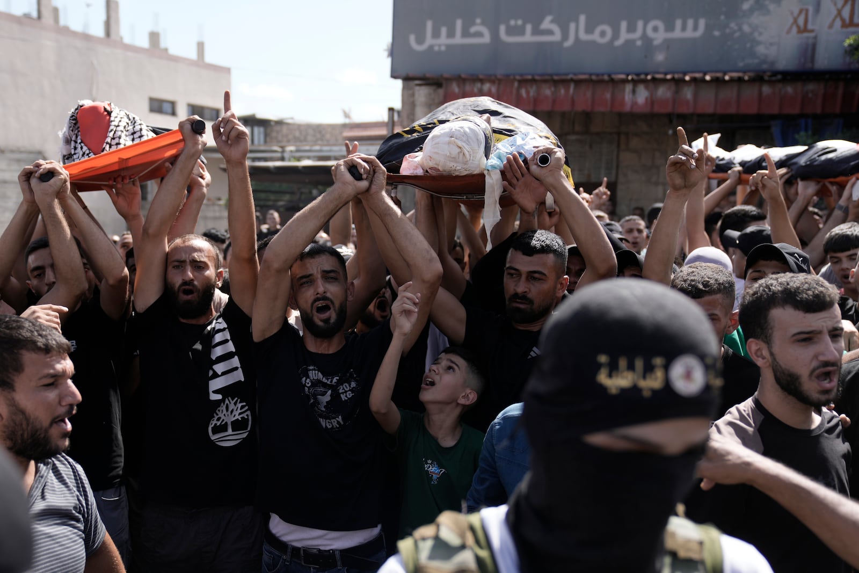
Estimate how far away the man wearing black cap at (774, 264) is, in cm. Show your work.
Opposite edges: (744, 270), (808, 256)
True size ~ 34.6 cm
Size in pixels = sqrt((808 - 744)**2 + (270 - 256)**2) = 66 px
Focal length ~ 690 px
Distance = focal length * true size / size in pixels = 690 * 34.6 / 66 = 361.7 cm
